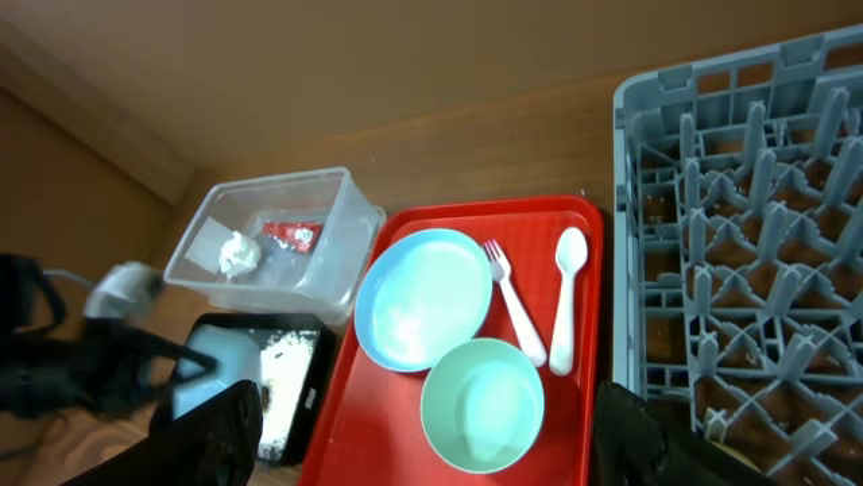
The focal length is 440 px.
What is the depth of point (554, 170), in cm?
55.5
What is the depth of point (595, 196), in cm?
50.9
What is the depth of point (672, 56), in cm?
55.0
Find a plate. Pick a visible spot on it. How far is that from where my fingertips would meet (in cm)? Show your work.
Where the fingertips would meet: at (426, 402), depth ≈ 9.5 cm
Plate: at (424, 299), depth ≈ 53.9 cm
Ahead = object depth − fingertip depth = 53.9 − 9.5 = 44.4 cm
Right of the fingertips ≈ -0.3 cm
Down from the fingertips ≈ 3.5 cm
Straight-line distance = √(ahead² + right² + down²) = √(44.4² + (-0.3)² + 3.5²) = 44.5 cm
